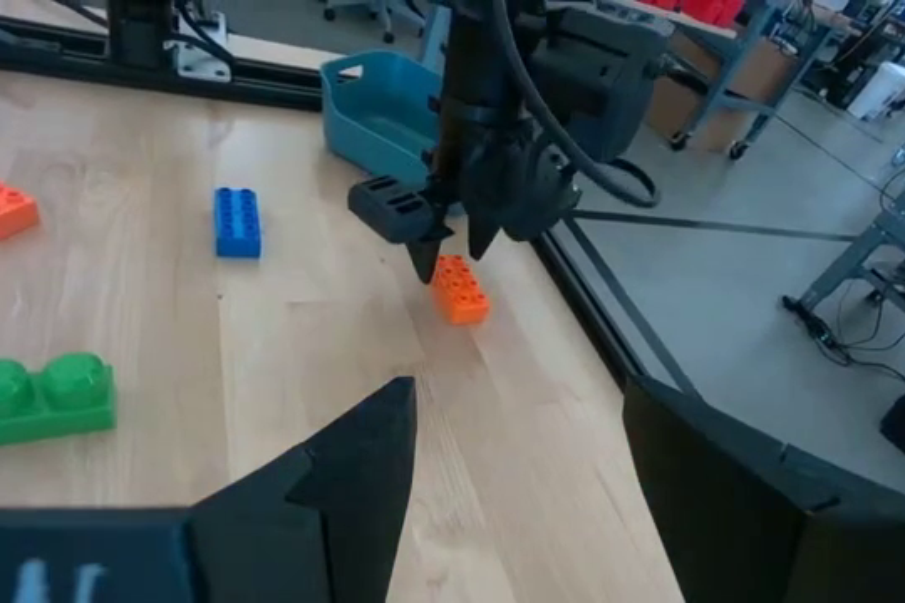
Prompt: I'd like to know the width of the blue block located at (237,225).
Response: 1.3 inches

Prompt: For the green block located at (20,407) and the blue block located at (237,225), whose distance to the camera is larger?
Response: the blue block

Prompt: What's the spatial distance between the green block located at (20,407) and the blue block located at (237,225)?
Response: 7.5 inches

